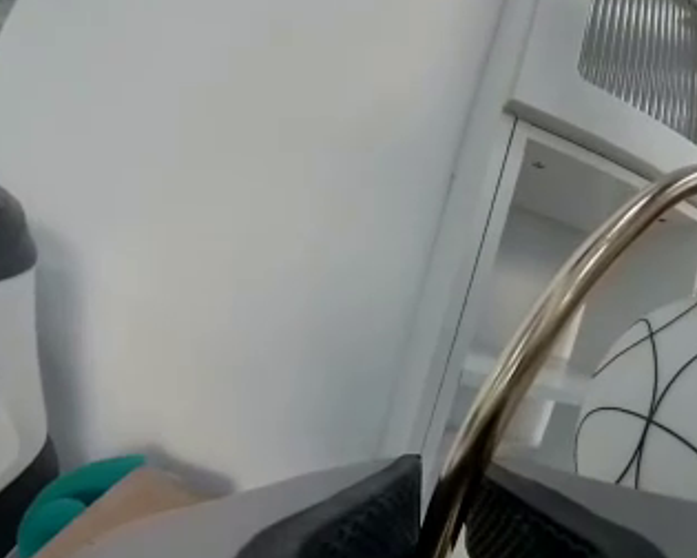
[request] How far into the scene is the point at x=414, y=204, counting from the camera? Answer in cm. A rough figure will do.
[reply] 52
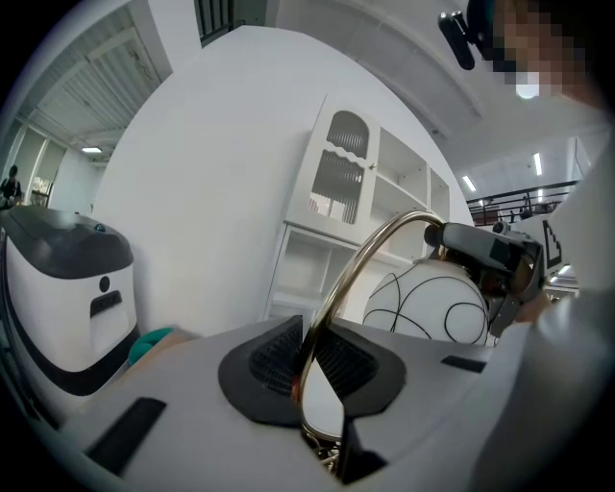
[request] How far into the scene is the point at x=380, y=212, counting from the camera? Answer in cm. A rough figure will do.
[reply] 85
